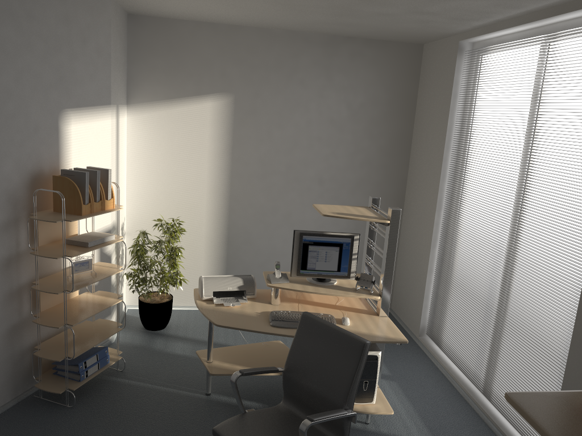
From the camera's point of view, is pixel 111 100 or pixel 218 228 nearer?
pixel 111 100

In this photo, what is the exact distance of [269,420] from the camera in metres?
2.77

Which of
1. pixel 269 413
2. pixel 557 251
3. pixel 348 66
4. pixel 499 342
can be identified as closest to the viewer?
pixel 269 413

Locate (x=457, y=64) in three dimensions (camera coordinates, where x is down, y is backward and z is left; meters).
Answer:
(-1.40, -4.58, -1.51)

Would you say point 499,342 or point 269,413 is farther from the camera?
point 499,342

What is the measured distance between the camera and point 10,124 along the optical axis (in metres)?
3.29

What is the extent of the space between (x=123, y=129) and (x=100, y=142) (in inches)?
29.7

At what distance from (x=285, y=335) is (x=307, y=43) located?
3094 millimetres

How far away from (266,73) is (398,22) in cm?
147

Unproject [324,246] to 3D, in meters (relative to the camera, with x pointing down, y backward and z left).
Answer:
(0.22, -3.90, -0.26)

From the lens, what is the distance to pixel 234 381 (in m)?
2.73

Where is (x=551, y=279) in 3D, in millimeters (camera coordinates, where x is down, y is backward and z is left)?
(404, -3305, -1709)

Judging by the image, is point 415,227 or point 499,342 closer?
point 499,342

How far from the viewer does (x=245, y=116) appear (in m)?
5.18

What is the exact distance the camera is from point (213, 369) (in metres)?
3.75

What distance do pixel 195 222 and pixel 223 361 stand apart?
1.87 meters

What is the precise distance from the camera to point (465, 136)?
4668mm

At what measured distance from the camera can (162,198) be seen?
5232 mm

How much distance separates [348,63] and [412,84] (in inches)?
28.8

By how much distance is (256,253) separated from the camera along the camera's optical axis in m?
5.51

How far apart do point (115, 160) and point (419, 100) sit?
124 inches

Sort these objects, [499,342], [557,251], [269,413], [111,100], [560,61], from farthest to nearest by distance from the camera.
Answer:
1. [111,100]
2. [499,342]
3. [560,61]
4. [557,251]
5. [269,413]

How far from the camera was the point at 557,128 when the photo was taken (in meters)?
3.48
